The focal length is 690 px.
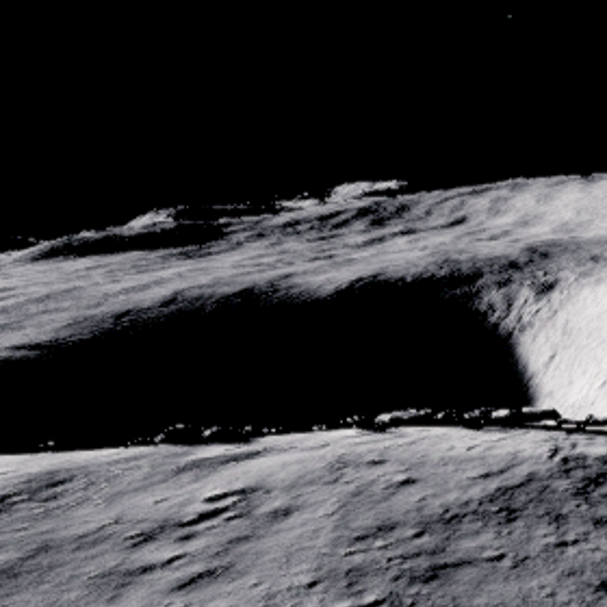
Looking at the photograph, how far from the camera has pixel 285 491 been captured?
16.1 m

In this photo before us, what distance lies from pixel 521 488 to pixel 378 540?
3.93 m

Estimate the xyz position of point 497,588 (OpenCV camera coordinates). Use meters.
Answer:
(3.19, 4.67, 11.37)

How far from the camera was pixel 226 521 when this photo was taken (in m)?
14.9

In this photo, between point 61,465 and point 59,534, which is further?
point 61,465

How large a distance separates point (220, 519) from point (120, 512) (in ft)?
8.56

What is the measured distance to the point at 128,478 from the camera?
1833cm

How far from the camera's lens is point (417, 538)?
13242 millimetres

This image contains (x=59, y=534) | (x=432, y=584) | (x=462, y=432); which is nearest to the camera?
(x=432, y=584)

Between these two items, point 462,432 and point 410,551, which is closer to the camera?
point 410,551

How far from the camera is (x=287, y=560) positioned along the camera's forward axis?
42.1 ft

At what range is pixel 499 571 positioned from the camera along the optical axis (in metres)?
11.9

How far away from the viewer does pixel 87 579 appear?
1301 centimetres

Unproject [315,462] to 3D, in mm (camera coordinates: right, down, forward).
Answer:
(338, 4087, 17782)

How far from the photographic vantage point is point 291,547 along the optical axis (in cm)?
1332

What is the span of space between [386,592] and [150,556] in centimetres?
485

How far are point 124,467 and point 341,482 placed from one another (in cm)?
668

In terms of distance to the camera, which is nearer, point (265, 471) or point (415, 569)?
point (415, 569)

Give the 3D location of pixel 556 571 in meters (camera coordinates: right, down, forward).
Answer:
(4.30, 4.55, 11.76)

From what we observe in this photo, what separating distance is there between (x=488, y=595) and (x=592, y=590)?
5.45 ft

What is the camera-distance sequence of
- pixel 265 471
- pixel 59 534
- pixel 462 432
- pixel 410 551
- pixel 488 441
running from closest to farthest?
pixel 410 551
pixel 59 534
pixel 265 471
pixel 488 441
pixel 462 432

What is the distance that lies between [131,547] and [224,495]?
273 centimetres

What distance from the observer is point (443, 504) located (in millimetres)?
14721
